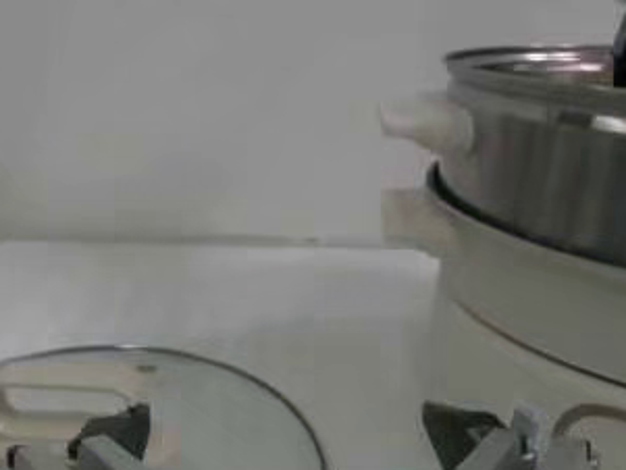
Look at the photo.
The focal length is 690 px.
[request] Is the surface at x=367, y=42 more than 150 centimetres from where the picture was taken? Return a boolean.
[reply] false
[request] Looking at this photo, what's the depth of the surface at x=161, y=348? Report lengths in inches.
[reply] 20.2
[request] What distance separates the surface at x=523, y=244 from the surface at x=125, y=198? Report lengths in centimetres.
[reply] 48.2
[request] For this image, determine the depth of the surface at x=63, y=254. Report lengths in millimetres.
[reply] 675
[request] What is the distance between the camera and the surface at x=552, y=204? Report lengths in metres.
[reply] 0.320
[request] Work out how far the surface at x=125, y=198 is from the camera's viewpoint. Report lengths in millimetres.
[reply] 708
